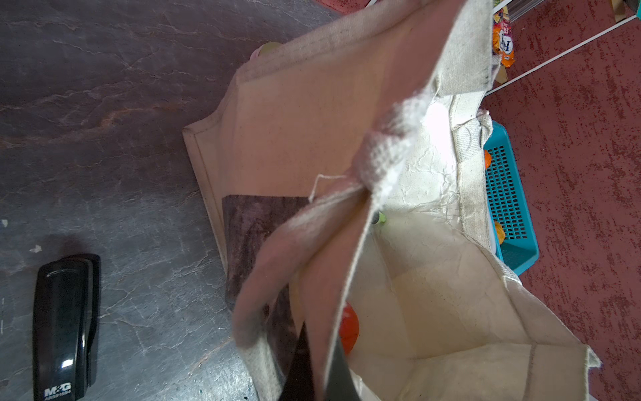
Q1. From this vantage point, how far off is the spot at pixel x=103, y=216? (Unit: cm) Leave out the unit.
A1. 22.2

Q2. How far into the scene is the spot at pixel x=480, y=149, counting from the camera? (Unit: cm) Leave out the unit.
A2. 26.5

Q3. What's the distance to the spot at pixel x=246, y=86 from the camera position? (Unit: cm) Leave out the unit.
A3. 15.5

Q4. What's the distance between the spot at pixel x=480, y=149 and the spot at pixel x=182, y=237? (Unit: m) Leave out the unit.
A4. 0.358

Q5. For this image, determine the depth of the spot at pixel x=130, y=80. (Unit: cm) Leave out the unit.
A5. 25.6

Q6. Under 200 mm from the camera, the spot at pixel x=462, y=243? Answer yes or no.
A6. No

